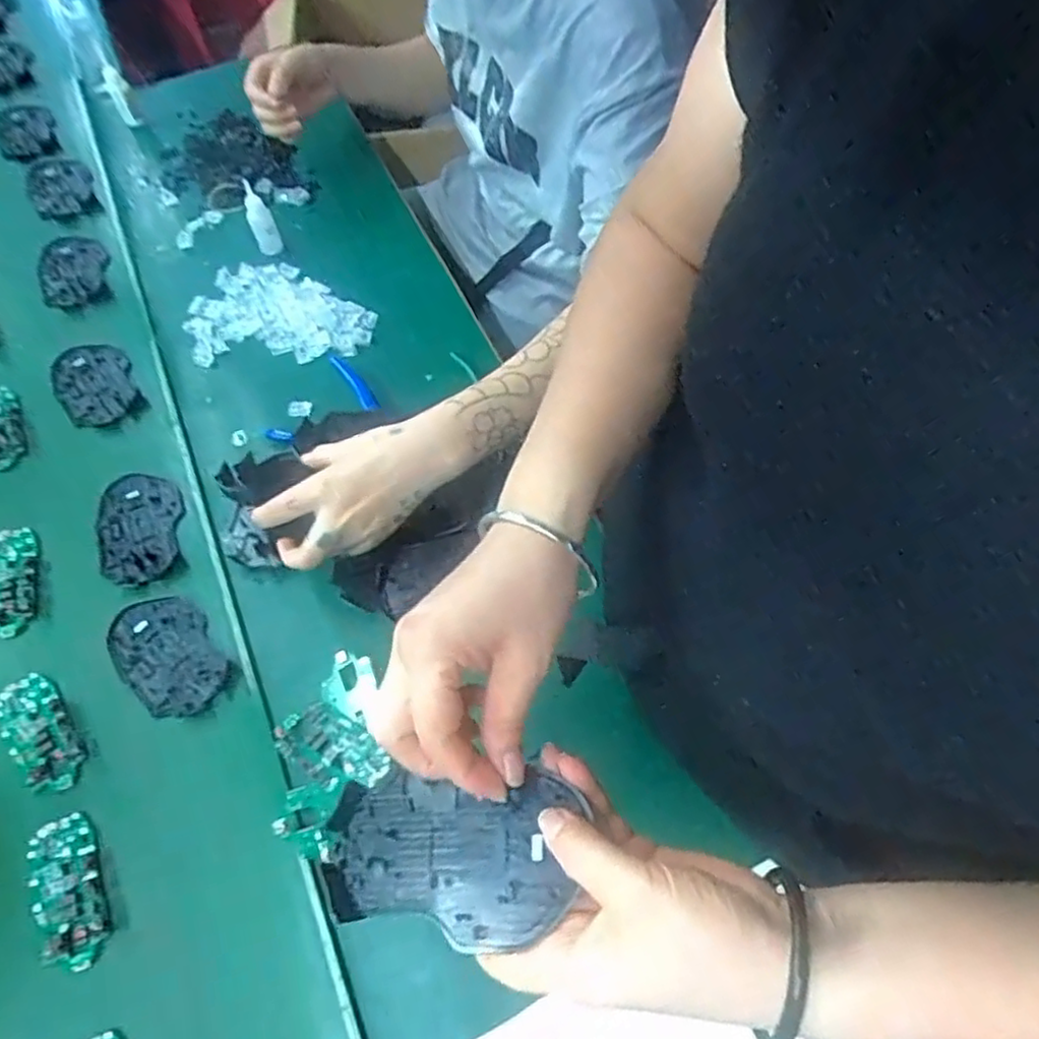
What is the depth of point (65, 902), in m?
0.483
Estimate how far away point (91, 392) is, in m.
0.701
